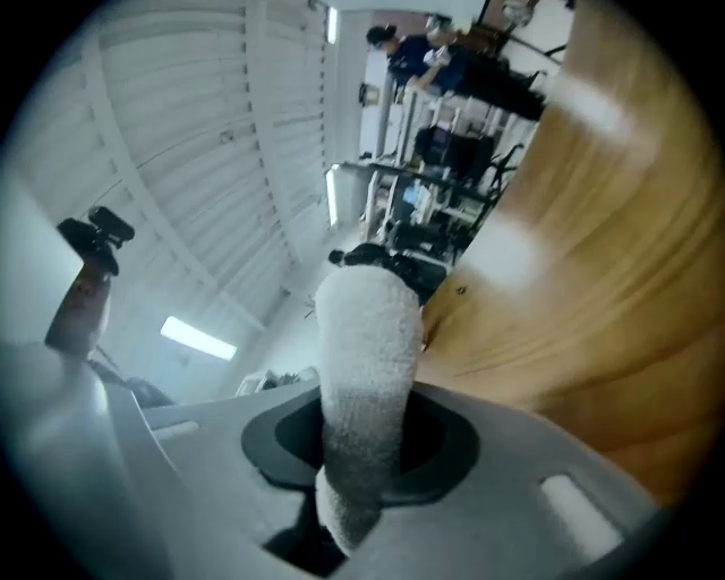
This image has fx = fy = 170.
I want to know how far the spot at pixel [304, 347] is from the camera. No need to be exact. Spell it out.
two hundred seventy-seven centimetres
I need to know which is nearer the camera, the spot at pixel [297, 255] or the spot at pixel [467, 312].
the spot at pixel [467, 312]
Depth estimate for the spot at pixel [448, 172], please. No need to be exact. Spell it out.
two hundred thirty-one centimetres
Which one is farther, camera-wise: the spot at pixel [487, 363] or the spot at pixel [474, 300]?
the spot at pixel [474, 300]
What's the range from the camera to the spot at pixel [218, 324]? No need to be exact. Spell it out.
two hundred centimetres
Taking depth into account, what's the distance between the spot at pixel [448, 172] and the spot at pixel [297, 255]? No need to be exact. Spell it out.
three hundred six centimetres
